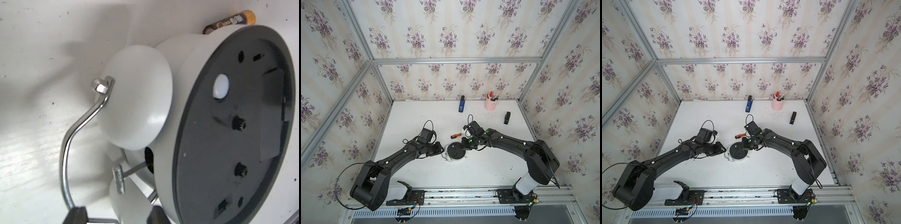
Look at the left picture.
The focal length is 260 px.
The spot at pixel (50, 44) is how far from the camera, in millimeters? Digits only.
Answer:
121
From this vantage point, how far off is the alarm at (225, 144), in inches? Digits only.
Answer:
5.9
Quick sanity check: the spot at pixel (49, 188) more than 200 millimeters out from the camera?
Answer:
No
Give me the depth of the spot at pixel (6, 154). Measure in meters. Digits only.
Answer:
0.123
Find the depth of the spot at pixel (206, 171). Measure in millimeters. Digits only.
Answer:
142
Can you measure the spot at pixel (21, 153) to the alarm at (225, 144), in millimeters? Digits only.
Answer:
106
